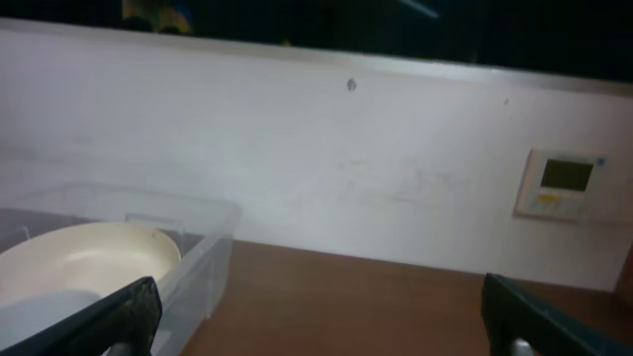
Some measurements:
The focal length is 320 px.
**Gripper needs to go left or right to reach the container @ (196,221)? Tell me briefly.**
I'd say left.

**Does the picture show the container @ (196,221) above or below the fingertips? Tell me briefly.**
The container @ (196,221) appears above the fingertips in the picture.

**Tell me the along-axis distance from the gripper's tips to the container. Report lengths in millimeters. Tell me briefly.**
333 mm ahead.

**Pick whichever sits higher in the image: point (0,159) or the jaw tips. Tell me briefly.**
Point (0,159) is higher in the image.

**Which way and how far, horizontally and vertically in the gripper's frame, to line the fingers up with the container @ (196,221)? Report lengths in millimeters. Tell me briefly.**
It's 177 mm left and 187 mm down.

